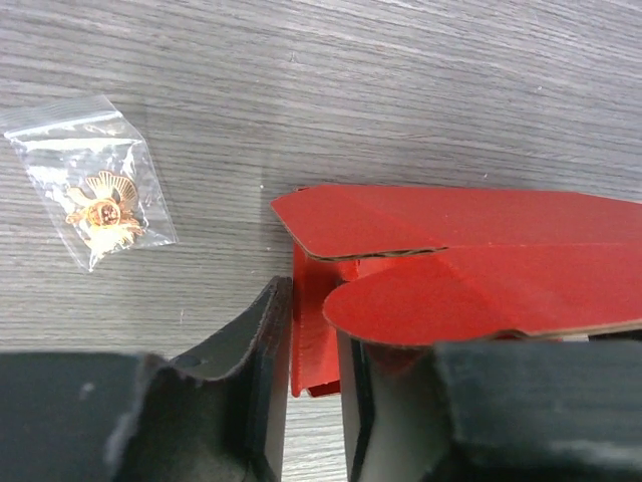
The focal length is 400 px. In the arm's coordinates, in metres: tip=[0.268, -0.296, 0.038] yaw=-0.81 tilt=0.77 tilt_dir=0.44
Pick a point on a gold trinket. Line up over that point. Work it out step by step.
Gold trinket: at (107, 213)
Spot straight below the gripper: (313, 291)
Offset right in the picture ≈ -0.073 m
Offset up in the picture ≈ 0.029 m
Picture right, in the arm's axes = (cos(yaw), sin(yaw)) = (cos(-0.81), sin(-0.81)) = (0.689, -0.724)
Picture up, in the arm's axes = (-sin(yaw), cos(yaw)) = (0.724, 0.689)
Move = offset right * picture right + offset up * picture up = -0.073 * (0.689, -0.724) + 0.029 * (0.724, 0.689) = (-0.029, 0.073) m
New position = tip + move = (0.268, -0.296) + (-0.029, 0.073) = (0.239, -0.223) m
Length of the move = sqrt((-0.029)^2 + 0.073^2) = 0.079 m
Lined up already (within 0.02 m)? 0.079 >= 0.02, so no
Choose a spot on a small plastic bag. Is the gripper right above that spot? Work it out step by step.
Small plastic bag: at (85, 158)
Spot straight below the gripper: (313, 291)
Offset right in the picture ≈ -0.078 m
Offset up in the picture ≈ 0.050 m
Picture right, in the arm's axes = (cos(yaw), sin(yaw)) = (cos(-0.81), sin(-0.81)) = (0.689, -0.724)
Picture up, in the arm's axes = (-sin(yaw), cos(yaw)) = (0.724, 0.689)
Move = offset right * picture right + offset up * picture up = -0.078 * (0.689, -0.724) + 0.050 * (0.724, 0.689) = (-0.018, 0.091) m
New position = tip + move = (0.268, -0.296) + (-0.018, 0.091) = (0.250, -0.205) m
Length of the move = sqrt((-0.018)^2 + 0.091^2) = 0.093 m
Lined up (within 0.02 m)? 0.093 >= 0.02, so no
